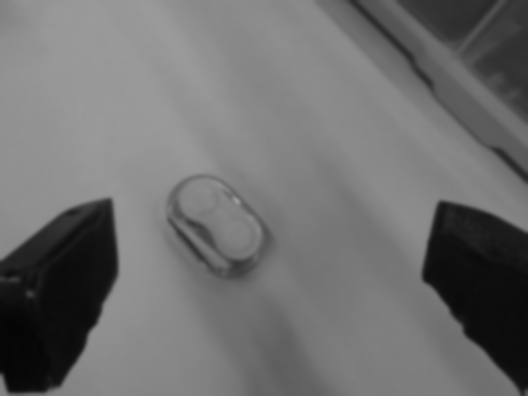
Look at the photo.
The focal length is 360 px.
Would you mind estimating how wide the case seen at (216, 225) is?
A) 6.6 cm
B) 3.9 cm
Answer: B
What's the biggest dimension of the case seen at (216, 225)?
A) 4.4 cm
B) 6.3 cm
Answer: B
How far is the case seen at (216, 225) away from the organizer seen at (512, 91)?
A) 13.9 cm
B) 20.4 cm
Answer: B
